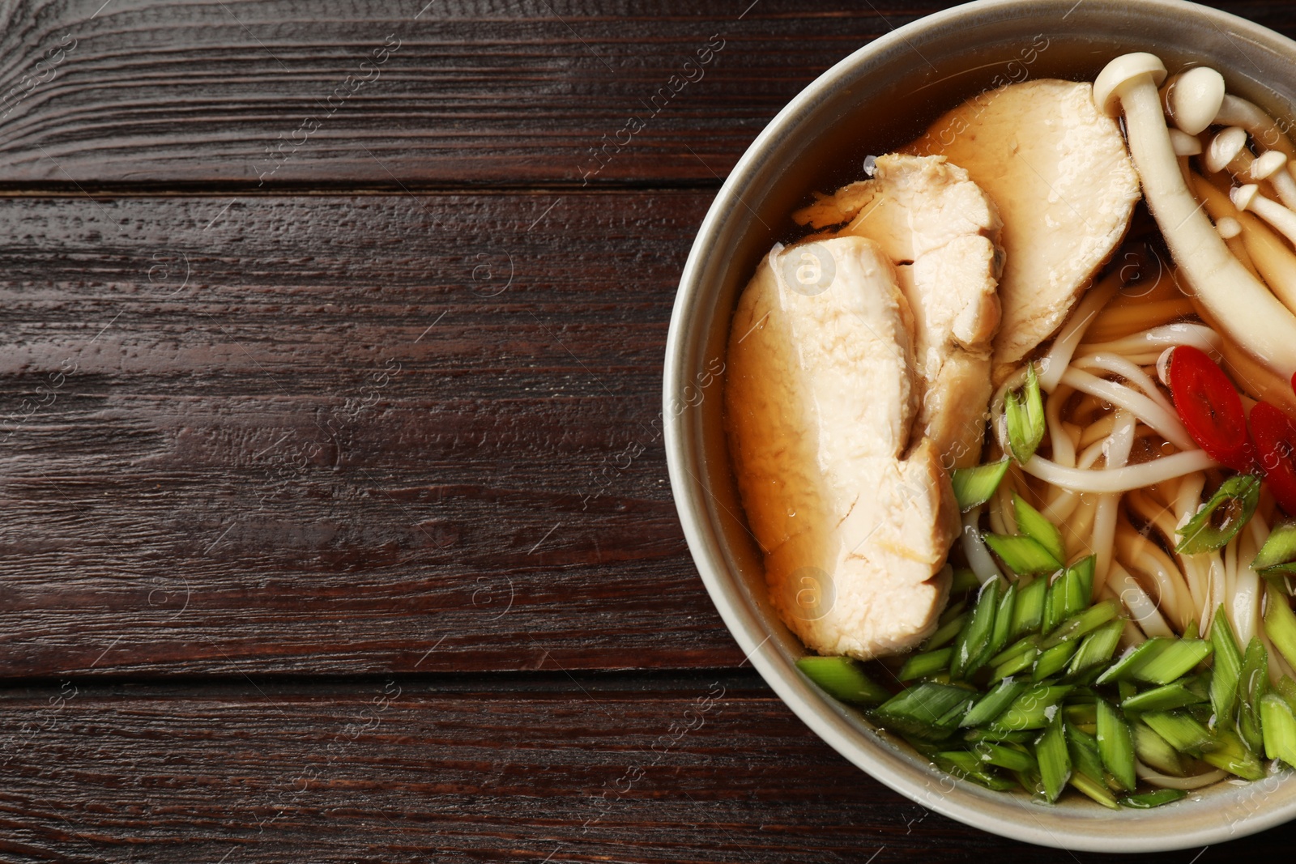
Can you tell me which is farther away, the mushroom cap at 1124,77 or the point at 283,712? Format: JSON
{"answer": "point at 283,712"}
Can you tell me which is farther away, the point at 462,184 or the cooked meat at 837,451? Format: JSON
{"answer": "point at 462,184"}
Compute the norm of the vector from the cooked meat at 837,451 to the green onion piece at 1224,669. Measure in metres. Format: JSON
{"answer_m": 0.084}
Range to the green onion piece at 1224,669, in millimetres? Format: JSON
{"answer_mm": 198}
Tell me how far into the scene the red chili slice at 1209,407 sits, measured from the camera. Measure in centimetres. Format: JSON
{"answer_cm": 20.3}
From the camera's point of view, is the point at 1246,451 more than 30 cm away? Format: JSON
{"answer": false}
